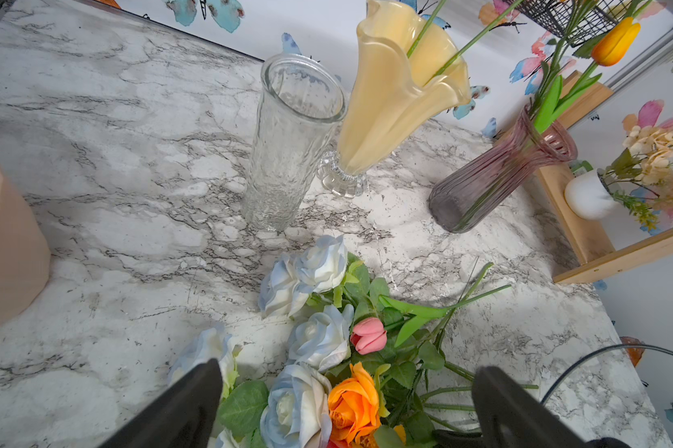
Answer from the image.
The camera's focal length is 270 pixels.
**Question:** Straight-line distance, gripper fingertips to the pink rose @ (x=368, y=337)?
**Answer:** about 20.6 cm

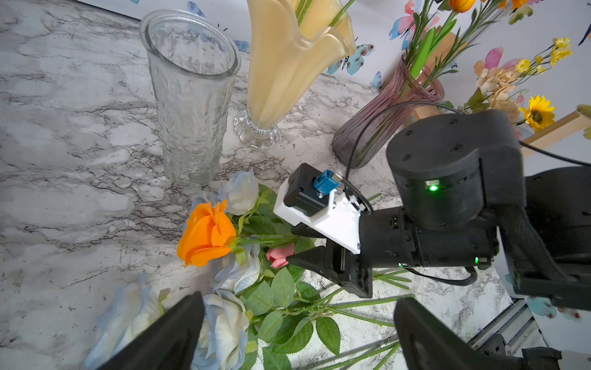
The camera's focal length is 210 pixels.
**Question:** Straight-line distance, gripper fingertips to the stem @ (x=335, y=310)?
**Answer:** about 26.8 cm

